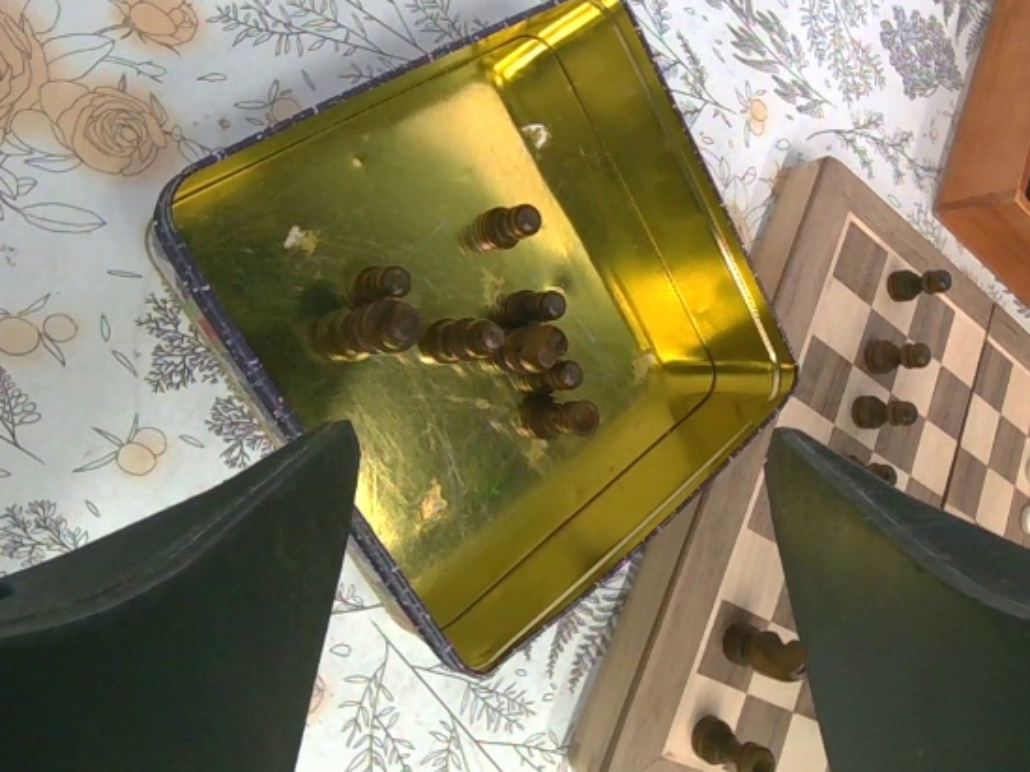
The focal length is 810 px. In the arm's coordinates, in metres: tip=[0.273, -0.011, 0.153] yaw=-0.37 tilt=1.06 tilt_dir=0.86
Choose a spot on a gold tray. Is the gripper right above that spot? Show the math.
Gold tray: at (530, 120)
Going straight down, the gripper lands at: (346, 429)
Gap right in the image ≈ 0.064 m
Gap up in the image ≈ 0.117 m
Image right, in the arm's axes = (cos(yaw), sin(yaw)) = (cos(-0.37), sin(-0.37)) = (0.932, -0.362)
Image up, in the arm's axes = (-sin(yaw), cos(yaw)) = (0.362, 0.932)
Move = gap right * image right + gap up * image up = 0.064 * (0.932, -0.362) + 0.117 * (0.362, 0.932) = (0.102, 0.086) m
New position = tip + move = (0.273, -0.011) + (0.102, 0.086) = (0.375, 0.075) m
Distance to move = sqrt(0.102^2 + 0.086^2) = 0.133 m
Lined up (within 0.02 m)? 0.133 >= 0.02, so no
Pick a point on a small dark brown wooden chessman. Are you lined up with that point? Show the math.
Small dark brown wooden chessman: at (907, 283)
Going straight down, the gripper lands at: (346, 429)
Gap right in the image ≈ 0.256 m
Gap up in the image ≈ 0.068 m
Image right, in the arm's axes = (cos(yaw), sin(yaw)) = (cos(-0.37), sin(-0.37)) = (0.932, -0.362)
Image up, in the arm's axes = (-sin(yaw), cos(yaw)) = (0.362, 0.932)
Move = gap right * image right + gap up * image up = 0.256 * (0.932, -0.362) + 0.068 * (0.362, 0.932) = (0.263, -0.029) m
New position = tip + move = (0.273, -0.011) + (0.263, -0.029) = (0.536, -0.040) m
Distance to move = sqrt(0.263^2 + (-0.029)^2) = 0.265 m
Lined up (within 0.02 m)? 0.265 >= 0.02, so no
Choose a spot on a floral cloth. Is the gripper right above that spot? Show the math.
Floral cloth: at (45, 32)
Going straight down, the gripper lands at: (346, 429)
Gap right in the image ≈ -0.093 m
Gap up in the image ≈ 0.114 m
Image right, in the arm's axes = (cos(yaw), sin(yaw)) = (cos(-0.37), sin(-0.37)) = (0.932, -0.362)
Image up, in the arm's axes = (-sin(yaw), cos(yaw)) = (0.362, 0.932)
Move = gap right * image right + gap up * image up = -0.093 * (0.932, -0.362) + 0.114 * (0.362, 0.932) = (-0.045, 0.140) m
New position = tip + move = (0.273, -0.011) + (-0.045, 0.140) = (0.228, 0.129) m
Distance to move = sqrt((-0.045)^2 + 0.140^2) = 0.147 m
Lined up (within 0.02 m)? 0.147 >= 0.02, so no
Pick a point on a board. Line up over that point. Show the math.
Board: at (839, 238)
Going straight down, the gripper lands at: (346, 429)
Gap right in the image ≈ 0.218 m
Gap up in the image ≈ 0.087 m
Image right, in the arm's axes = (cos(yaw), sin(yaw)) = (cos(-0.37), sin(-0.37)) = (0.932, -0.362)
Image up, in the arm's axes = (-sin(yaw), cos(yaw)) = (0.362, 0.932)
Move = gap right * image right + gap up * image up = 0.218 * (0.932, -0.362) + 0.087 * (0.362, 0.932) = (0.235, 0.002) m
New position = tip + move = (0.273, -0.011) + (0.235, 0.002) = (0.508, -0.009) m
Distance to move = sqrt(0.235^2 + 0.002^2) = 0.235 m
Lined up before the move (within 0.02 m)? 0.235 >= 0.02, so no
